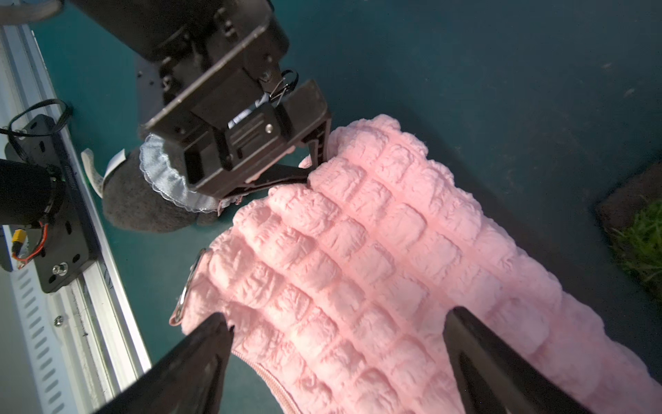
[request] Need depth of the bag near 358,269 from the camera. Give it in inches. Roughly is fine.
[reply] The depth is 5 in.
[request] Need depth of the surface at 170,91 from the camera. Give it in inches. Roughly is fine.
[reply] The depth is 4 in.
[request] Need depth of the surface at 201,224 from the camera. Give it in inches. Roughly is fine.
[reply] The depth is 9 in.
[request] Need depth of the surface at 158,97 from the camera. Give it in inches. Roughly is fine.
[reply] The depth is 4 in.
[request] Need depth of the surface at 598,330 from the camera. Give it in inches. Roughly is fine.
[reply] The depth is 5 in.
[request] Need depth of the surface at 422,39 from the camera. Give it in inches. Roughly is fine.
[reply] The depth is 8 in.
